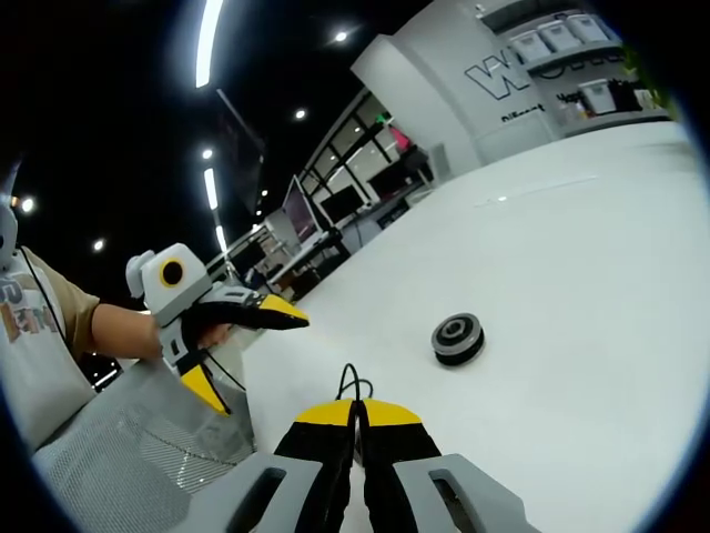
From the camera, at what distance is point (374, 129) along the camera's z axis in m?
2.86

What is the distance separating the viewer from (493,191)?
1.534 feet

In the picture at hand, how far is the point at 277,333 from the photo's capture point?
1.754 feet

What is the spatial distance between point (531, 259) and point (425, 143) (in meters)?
2.23

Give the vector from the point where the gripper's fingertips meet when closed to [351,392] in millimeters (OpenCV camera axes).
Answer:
(-10, 44, 82)

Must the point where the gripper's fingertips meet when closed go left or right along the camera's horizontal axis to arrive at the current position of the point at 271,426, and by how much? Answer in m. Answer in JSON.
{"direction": "left", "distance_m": 0.103}

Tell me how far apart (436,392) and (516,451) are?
7.9 centimetres

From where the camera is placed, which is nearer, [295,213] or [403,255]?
[403,255]

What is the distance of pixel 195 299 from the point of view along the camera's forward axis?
0.20 meters

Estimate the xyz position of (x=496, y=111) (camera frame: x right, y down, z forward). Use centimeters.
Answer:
(123.7, -152.0, 139.4)

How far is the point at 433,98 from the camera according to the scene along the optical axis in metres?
1.58

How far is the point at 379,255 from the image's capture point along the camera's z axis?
57.6cm

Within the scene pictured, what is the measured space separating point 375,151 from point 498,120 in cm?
205.8

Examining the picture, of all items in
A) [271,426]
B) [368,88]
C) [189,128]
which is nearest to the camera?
[271,426]

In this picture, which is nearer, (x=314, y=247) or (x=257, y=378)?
(x=257, y=378)

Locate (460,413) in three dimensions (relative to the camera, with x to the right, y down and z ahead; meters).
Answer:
(0.066, 0.084, 0.122)

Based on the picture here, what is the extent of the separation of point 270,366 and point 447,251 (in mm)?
361

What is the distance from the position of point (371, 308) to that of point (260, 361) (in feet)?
0.89

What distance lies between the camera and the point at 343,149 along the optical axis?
11.400 ft

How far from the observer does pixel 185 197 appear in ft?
7.97

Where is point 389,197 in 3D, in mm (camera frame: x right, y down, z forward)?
(314, -827, 2164)

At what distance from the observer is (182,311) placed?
0.19m

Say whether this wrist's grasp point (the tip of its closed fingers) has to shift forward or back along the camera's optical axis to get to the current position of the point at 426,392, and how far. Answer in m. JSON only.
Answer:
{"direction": "forward", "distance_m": 0.031}

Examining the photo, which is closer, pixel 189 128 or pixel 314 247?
pixel 314 247

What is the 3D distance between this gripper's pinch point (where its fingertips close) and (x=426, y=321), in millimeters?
130

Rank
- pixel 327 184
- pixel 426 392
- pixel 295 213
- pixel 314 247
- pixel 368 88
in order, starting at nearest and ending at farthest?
pixel 426 392 → pixel 314 247 → pixel 295 213 → pixel 368 88 → pixel 327 184

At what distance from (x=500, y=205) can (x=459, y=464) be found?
44.9 centimetres
